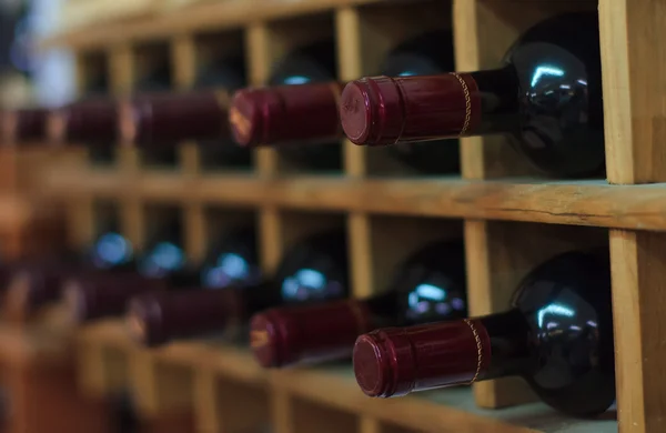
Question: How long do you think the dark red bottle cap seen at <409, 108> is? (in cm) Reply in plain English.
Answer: Best guess, 6.4 centimetres.

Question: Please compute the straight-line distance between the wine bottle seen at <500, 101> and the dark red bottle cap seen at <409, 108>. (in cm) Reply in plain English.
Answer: About 6.0 centimetres.

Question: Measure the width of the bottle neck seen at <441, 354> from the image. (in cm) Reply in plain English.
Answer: 2.9 centimetres wide.

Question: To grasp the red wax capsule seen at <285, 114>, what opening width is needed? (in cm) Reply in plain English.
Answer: Around 2.9 centimetres across.

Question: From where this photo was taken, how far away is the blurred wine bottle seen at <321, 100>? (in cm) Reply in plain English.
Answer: Estimated at 73.9 centimetres.

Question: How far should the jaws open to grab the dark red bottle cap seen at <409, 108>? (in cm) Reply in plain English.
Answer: About 2.9 centimetres across.

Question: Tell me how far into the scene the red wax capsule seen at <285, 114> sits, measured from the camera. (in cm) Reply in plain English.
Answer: 73.1 centimetres.

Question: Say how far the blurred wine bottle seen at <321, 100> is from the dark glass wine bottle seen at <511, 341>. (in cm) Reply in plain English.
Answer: 15.5 centimetres

